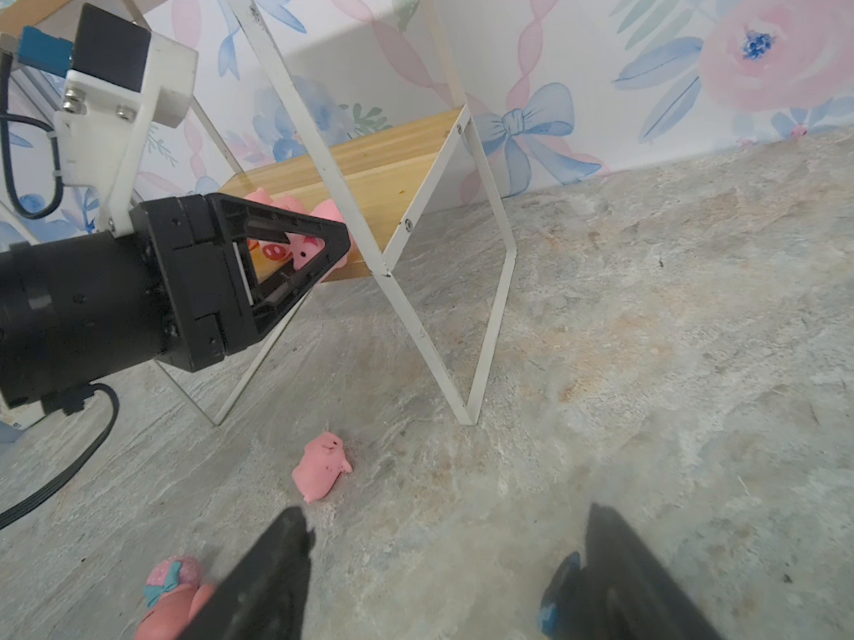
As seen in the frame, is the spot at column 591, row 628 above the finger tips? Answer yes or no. no
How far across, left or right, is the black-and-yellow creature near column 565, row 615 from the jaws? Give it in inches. right 2.0
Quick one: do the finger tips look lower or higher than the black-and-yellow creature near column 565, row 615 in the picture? higher
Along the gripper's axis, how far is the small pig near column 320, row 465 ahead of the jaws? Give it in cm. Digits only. 19.3
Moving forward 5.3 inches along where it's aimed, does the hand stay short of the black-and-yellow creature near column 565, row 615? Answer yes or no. no
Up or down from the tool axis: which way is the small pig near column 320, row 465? down
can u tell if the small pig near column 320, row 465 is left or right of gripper left
